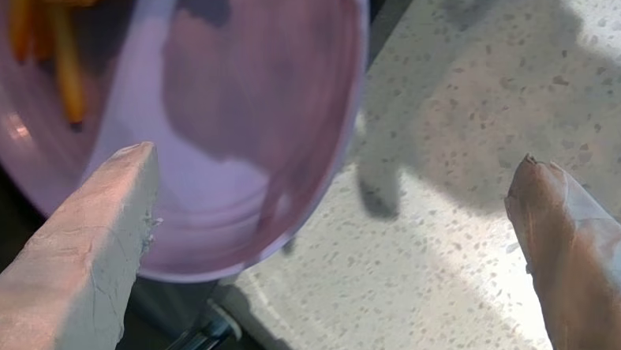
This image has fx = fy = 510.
Estimate the camera's range to the point at (305,242).
Answer: Approx. 268 millimetres
What's the camera's distance to the point at (319,292)?
Answer: Approx. 277 millimetres
Verify: the point at (394,172) has smaller depth from the camera than the point at (532,66).
Answer: No
Camera distance of the point at (418,205)?
Answer: Approx. 235 millimetres
Farther one, the point at (284,266) or the point at (72,170)?
Answer: The point at (284,266)
